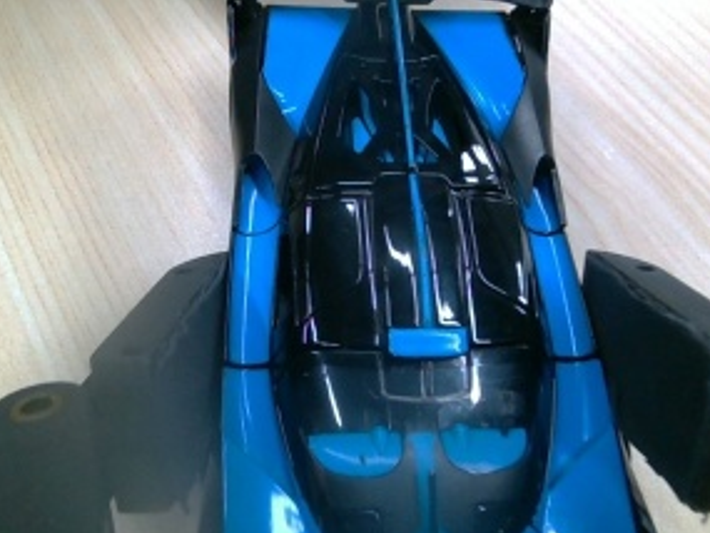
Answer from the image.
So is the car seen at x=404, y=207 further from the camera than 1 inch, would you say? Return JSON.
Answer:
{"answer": true}
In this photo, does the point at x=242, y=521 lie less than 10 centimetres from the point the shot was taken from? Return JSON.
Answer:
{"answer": true}
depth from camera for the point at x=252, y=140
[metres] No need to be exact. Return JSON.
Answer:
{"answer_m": 0.09}
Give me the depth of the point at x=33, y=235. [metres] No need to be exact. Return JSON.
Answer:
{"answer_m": 0.12}
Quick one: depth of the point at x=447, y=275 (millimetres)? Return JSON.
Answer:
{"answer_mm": 74}
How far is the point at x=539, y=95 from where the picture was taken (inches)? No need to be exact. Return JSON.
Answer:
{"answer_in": 4}
